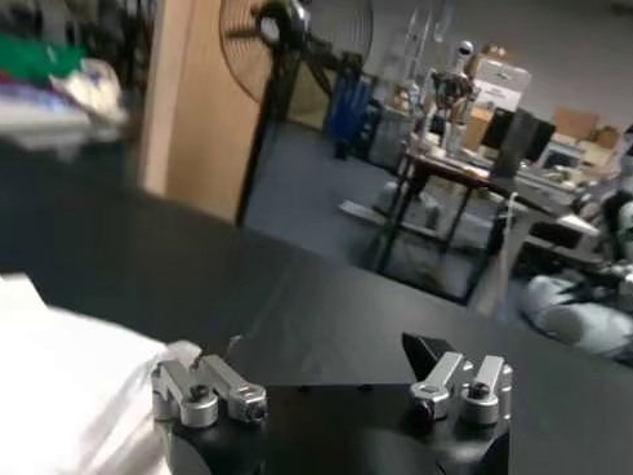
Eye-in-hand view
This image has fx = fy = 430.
* **range to pixel x=606, y=431:** 36.6 centimetres
* **the shirt at pixel x=5, y=374 z-depth:** 23.4 centimetres
* **pixel x=8, y=373 depth (from camera):** 23.6 centimetres
* **which farther pixel x=282, y=265 or pixel x=350, y=106:** pixel x=350, y=106
* **greater camera distance (pixel x=521, y=142, pixel x=19, y=234):** pixel x=521, y=142
* **pixel x=219, y=275 distance from lens:** 41.3 centimetres
* **spatial distance pixel x=19, y=234 to the shirt at pixel x=5, y=374:** 18.8 centimetres
* **Distance (pixel x=606, y=431, pixel x=521, y=142):** 144.1 centimetres
